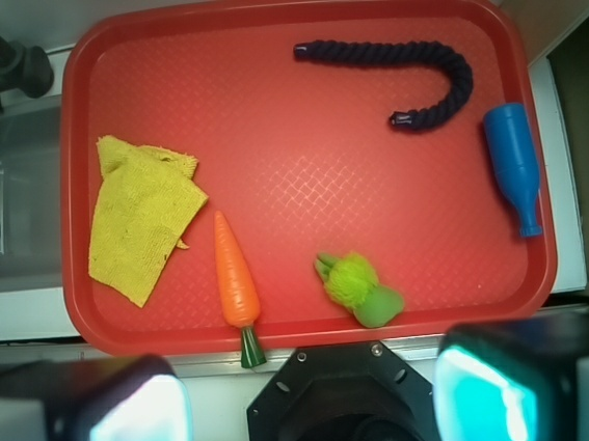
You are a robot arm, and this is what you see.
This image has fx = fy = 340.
Input: What would you say the width of the yellow cloth is? In metres, please.
Output: Approx. 0.081 m
Input: Please determine how far apart the yellow cloth at [140, 218] and the red tray at [302, 176] are. In metres, please.
Output: Approx. 0.137 m
Input: What is the maximum extent of the yellow cloth? In metres, please.
Output: Approx. 0.135 m
Input: How far does the camera sit from the blue bottle? In metres, please.
Output: Approx. 0.277 m
